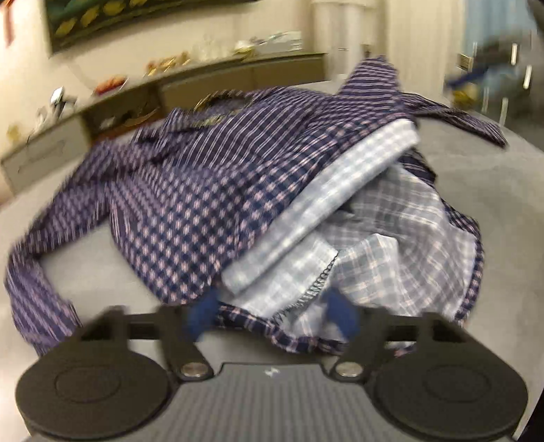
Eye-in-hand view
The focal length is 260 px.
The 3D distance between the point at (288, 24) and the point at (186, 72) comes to 0.99 m.
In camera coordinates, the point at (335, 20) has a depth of 1.44 m.
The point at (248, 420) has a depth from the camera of 0.05 m.
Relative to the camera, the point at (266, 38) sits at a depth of 1.64 m.
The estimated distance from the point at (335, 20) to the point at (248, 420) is 2.11 m.
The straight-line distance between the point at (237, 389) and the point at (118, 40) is 1.93 m.
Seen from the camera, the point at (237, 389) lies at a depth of 0.05 m.
